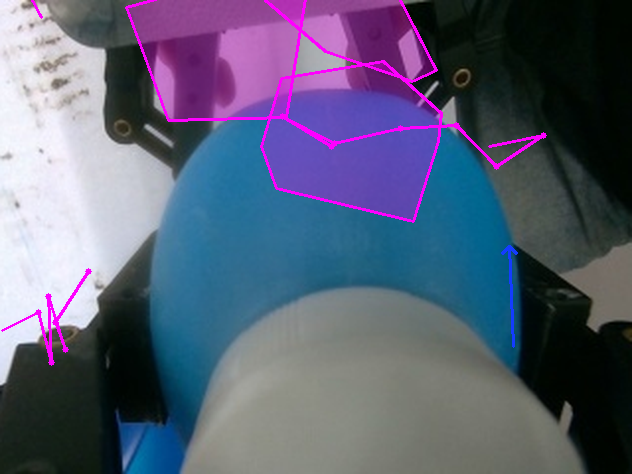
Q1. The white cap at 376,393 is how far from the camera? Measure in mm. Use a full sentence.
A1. From the viewpoint of this photo, the white cap at 376,393 is 54 mm away.

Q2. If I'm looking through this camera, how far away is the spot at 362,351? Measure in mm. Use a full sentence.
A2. The spot at 362,351 is at a depth of 59 mm.

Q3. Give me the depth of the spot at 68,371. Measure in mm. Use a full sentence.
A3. The spot at 68,371 sits 70 mm from the camera.

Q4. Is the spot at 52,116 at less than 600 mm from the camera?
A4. yes

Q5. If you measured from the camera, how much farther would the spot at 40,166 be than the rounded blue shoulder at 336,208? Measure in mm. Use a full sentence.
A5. From the viewpoint, the spot at 40,166 is farther than the rounded blue shoulder at 336,208 by approximately 183 mm.

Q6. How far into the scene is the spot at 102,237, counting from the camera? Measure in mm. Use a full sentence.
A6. Judging by eye, the spot at 102,237 is 281 mm from the camera.

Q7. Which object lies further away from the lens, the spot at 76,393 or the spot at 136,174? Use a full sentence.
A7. Between the spot at 136,174 and the spot at 76,393, the one that lies farther from the camera is the spot at 136,174.

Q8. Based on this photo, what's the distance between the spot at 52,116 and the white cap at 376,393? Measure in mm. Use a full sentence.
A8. The vector from the spot at 52,116 to the white cap at 376,393 has a length of 281 mm.

